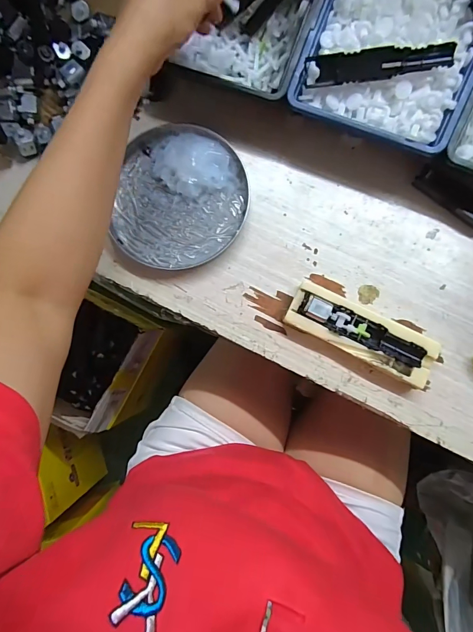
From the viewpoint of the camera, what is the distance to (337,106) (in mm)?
329

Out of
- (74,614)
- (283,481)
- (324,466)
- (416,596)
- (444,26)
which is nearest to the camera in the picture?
(74,614)

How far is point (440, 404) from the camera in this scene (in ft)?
1.156

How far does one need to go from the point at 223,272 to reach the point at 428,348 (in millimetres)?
205

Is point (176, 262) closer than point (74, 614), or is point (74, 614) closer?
point (74, 614)

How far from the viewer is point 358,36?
1.039 ft

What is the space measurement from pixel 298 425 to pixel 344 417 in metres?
0.067

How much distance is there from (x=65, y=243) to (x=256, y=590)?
10.11 inches

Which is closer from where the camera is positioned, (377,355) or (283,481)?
(377,355)

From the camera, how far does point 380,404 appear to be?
1.164ft

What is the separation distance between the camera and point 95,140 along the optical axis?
0.259 meters

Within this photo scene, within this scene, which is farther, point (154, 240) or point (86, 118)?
point (154, 240)

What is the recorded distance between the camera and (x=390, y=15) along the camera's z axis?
1.020ft

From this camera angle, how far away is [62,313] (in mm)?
268

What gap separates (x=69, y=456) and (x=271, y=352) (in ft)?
2.398

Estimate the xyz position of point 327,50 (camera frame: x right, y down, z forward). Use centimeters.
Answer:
(8.0, -23.4, 32.7)

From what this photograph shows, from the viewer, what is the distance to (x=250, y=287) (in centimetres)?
37.1

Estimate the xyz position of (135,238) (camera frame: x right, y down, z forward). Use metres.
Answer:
(-0.104, -0.080, 0.383)

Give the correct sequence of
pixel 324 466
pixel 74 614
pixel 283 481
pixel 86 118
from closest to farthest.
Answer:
pixel 74 614
pixel 86 118
pixel 283 481
pixel 324 466

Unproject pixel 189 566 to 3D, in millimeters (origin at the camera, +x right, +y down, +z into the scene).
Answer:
(-27, 141, 209)

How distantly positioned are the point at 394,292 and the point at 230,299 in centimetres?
16.1

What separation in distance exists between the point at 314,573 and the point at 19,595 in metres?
0.188

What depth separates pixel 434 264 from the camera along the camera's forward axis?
14.32 inches
